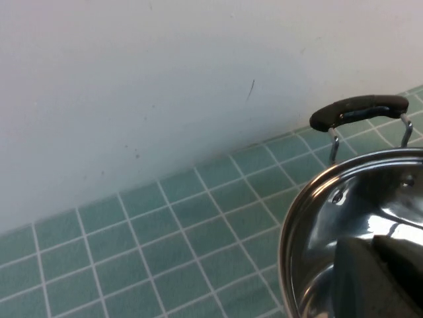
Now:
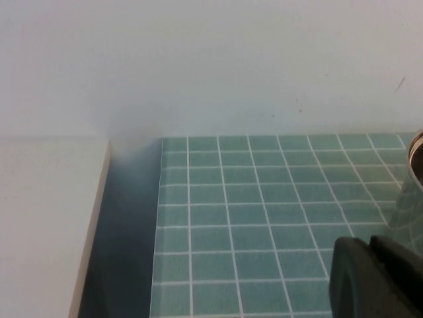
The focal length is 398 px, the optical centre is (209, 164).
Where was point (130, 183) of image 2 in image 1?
out of view
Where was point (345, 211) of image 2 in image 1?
[225, 306]
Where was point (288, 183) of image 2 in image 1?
[144, 281]
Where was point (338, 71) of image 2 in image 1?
[168, 98]
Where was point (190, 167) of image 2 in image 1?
out of view
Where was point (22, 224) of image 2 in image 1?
out of view
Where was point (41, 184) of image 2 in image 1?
out of view
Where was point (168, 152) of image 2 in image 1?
out of view
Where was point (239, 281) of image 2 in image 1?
out of view
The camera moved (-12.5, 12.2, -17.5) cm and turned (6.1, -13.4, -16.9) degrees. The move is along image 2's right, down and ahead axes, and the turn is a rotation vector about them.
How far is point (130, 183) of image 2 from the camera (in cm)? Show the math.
In image 1: out of view, so can't triangulate
Depth by eye: about 71.3 cm
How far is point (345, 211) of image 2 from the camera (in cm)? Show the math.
In image 1: (225, 306)
Lens distortion: small
Corrected for the turn = (225, 306) rotated by (-6.1, 13.4, 16.9) degrees = (270, 372)
Parallax in y = 372 - 211 = 161 px
Pixels from centre = 372 - 164 = 208 px
Depth = (focal length * move down - pixels from centre * move ahead) / parallax = (398 * 12.2 - 208 * (-17.5)) / 161 = (4855.6 - (-3640)) / 161 = 8495.6 / 161 = 52.8 cm
